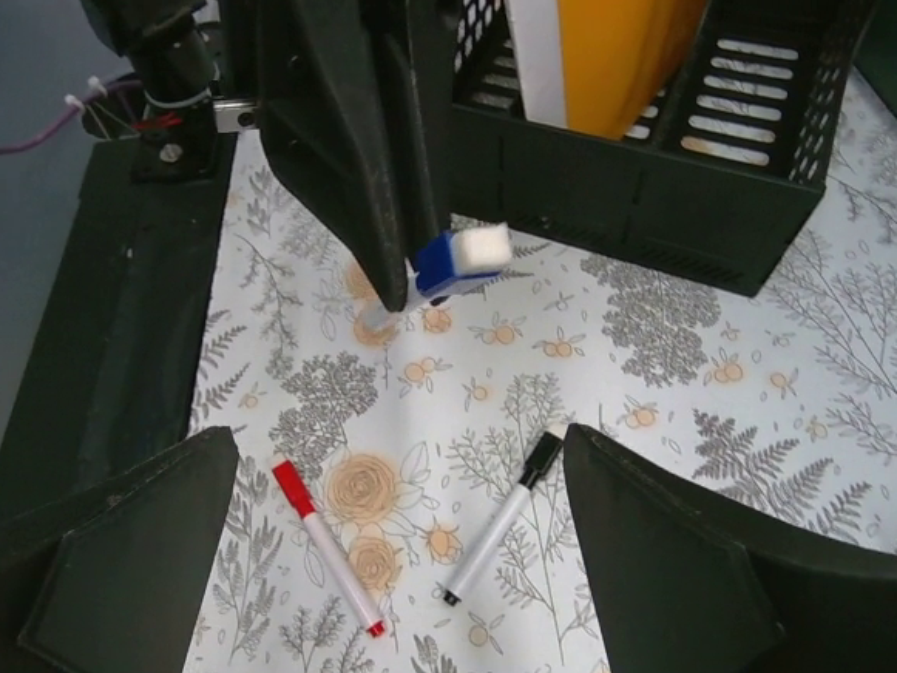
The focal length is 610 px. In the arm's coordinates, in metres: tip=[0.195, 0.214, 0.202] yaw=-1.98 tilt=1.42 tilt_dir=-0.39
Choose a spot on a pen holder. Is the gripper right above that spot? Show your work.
Pen holder: at (714, 182)
Spot straight below the gripper: (439, 591)
Offset right in the picture: about 0.153 m
Offset up in the picture: about 0.183 m
Picture right, in the arm's axes = (cos(yaw), sin(yaw)) = (cos(-1.98), sin(-1.98)) = (-0.398, -0.917)
Picture up, in the arm's axes = (-sin(yaw), cos(yaw)) = (0.917, -0.398)
Move = offset right * picture right + offset up * picture up = 0.153 * (-0.398, -0.917) + 0.183 * (0.917, -0.398) = (0.107, -0.213) m
Goal = tip + move = (0.195, 0.214) + (0.107, -0.213) = (0.302, 0.001) m
Length of the move = sqrt(0.107^2 + (-0.213)^2) = 0.238 m
Lined up (within 0.02 m)? 0.238 >= 0.02, so no
